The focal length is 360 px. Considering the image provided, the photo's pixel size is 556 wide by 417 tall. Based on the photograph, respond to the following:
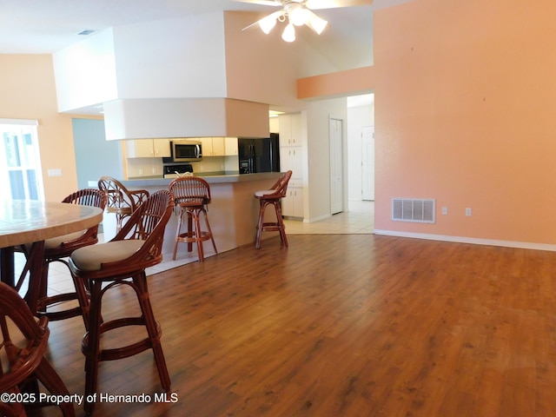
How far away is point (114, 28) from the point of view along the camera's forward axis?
16.1 ft

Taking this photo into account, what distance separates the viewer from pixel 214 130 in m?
4.89

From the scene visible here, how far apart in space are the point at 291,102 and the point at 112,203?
3304 millimetres

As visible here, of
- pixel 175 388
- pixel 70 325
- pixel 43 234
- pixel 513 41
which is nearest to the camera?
pixel 43 234

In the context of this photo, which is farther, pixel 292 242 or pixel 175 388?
pixel 292 242

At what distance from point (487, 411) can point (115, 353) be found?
72.1 inches

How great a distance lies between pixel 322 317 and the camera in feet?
9.01

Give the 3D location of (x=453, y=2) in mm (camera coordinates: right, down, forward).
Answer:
(2238, -2637, 4648)

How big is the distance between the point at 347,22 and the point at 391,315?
15.5 feet

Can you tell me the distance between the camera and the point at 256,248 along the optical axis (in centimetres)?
490

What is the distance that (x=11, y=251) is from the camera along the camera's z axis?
185 centimetres

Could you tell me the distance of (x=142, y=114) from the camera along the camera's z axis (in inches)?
192

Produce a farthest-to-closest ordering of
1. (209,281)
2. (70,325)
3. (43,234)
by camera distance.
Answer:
(209,281), (70,325), (43,234)

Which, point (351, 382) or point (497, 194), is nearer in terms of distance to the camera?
point (351, 382)

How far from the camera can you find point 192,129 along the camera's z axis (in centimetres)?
488

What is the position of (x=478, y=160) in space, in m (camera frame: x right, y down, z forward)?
(2.59, -0.62, 4.70)

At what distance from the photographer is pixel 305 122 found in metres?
6.56

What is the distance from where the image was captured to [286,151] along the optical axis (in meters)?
6.88

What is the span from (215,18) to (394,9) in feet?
8.11

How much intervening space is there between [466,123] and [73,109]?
19.4 ft

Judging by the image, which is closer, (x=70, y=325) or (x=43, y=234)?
(x=43, y=234)

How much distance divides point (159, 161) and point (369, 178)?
5994 millimetres

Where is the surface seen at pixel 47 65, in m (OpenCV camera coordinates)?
(-3.83, -2.37, 6.04)
